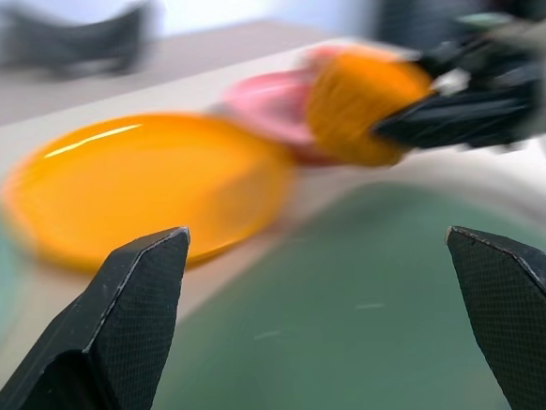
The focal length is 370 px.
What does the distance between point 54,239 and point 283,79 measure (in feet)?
1.06

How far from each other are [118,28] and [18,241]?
397 mm

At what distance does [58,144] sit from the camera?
301mm

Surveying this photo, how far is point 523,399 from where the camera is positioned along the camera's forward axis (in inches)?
2.69

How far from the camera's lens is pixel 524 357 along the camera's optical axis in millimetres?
68

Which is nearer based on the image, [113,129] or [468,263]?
[468,263]

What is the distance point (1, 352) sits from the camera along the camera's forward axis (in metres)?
0.18

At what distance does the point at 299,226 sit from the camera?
26.5 cm

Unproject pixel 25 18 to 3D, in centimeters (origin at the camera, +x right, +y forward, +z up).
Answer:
(-30.3, 45.8, 22.9)

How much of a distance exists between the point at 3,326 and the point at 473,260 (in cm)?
21.6

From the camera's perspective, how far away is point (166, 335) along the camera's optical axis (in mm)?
82

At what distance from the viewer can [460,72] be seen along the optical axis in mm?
244

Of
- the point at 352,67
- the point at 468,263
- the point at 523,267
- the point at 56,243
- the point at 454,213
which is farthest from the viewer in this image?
the point at 454,213

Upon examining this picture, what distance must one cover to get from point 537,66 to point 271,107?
26.7 centimetres

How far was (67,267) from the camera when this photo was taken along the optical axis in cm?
22.1

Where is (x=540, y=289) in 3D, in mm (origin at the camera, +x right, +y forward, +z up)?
(48, 64, -15)

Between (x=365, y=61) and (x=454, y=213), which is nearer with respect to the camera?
(x=365, y=61)

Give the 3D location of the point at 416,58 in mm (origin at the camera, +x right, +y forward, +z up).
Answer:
(102, 258, 104)

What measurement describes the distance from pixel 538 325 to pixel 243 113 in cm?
35.9

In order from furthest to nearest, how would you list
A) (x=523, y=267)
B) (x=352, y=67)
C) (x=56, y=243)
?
(x=56, y=243) > (x=352, y=67) > (x=523, y=267)

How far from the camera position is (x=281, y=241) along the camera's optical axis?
0.25m

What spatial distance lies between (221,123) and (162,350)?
0.955 feet

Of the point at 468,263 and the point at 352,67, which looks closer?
the point at 468,263
